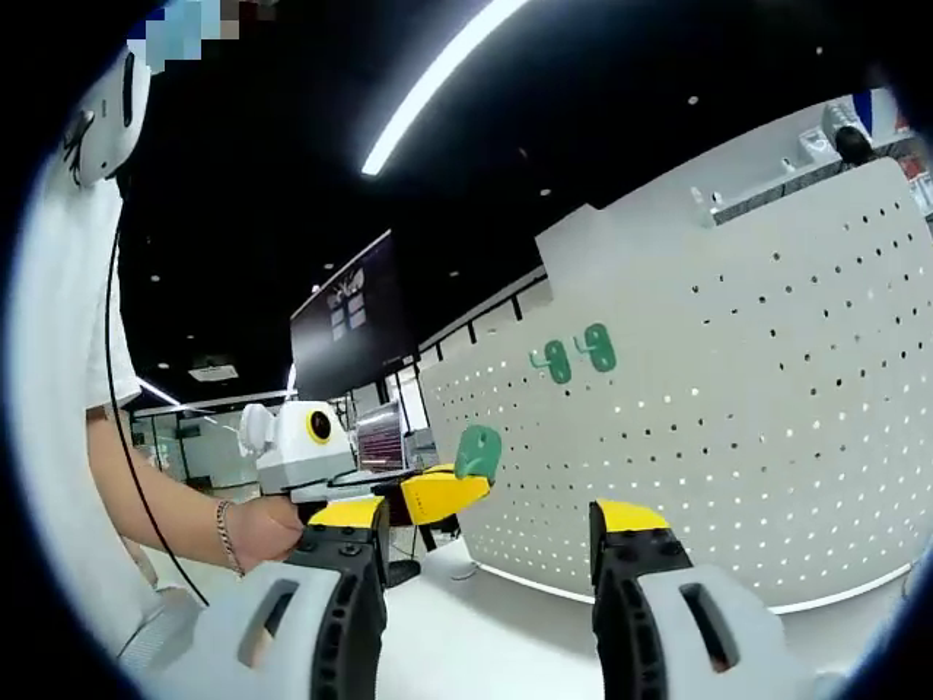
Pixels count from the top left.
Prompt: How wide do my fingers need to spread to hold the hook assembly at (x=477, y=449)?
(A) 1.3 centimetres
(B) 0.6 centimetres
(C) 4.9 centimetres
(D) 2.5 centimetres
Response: D

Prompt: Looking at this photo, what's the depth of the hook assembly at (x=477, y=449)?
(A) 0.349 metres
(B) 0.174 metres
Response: B

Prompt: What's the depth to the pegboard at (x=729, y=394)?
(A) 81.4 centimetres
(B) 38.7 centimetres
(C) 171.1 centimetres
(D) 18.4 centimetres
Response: D

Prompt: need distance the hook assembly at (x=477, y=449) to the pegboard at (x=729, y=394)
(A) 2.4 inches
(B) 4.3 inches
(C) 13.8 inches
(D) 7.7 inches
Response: D

